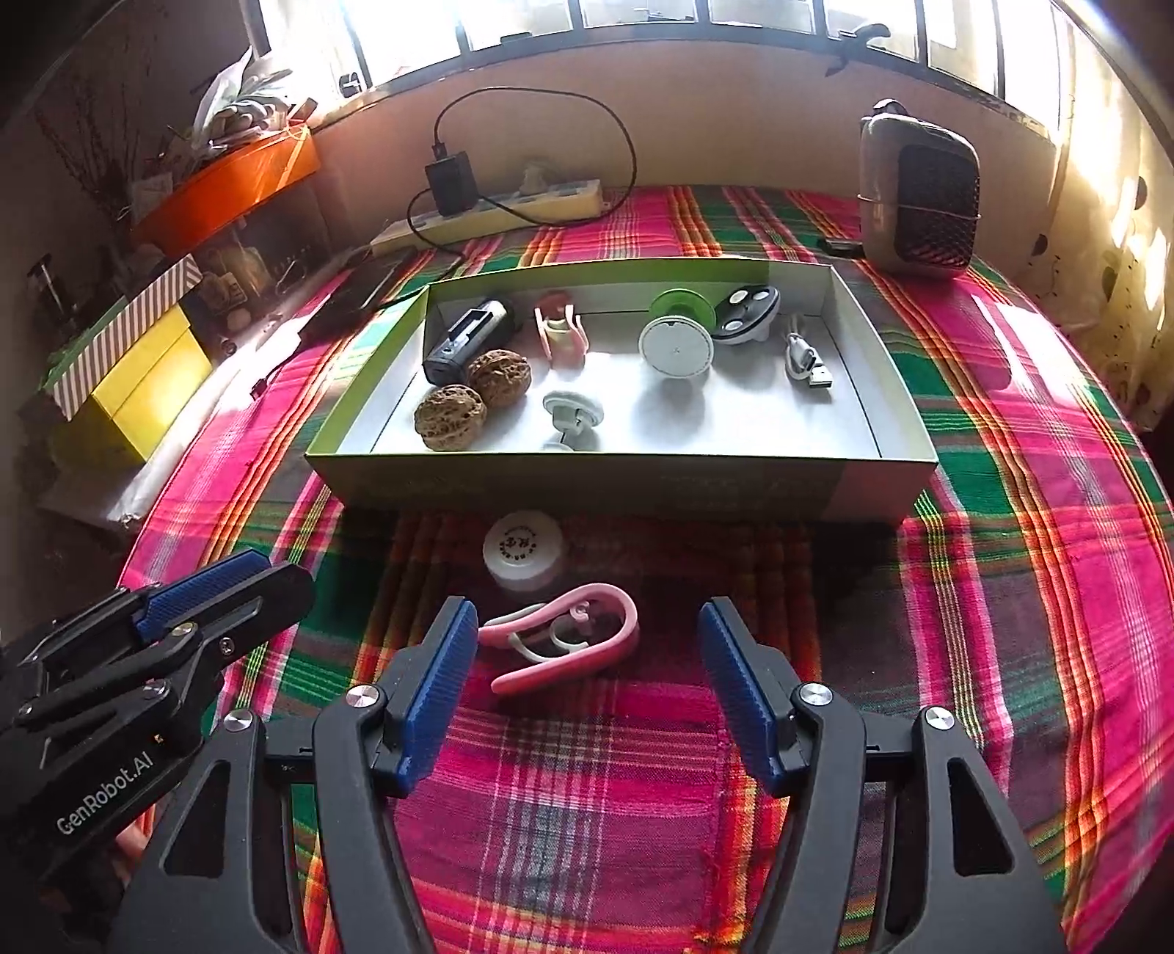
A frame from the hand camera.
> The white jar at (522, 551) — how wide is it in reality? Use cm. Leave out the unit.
2.7
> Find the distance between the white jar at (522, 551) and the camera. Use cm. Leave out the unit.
14.2
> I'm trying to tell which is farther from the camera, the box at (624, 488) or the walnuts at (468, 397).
walnuts
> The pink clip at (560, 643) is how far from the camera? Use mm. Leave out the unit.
127
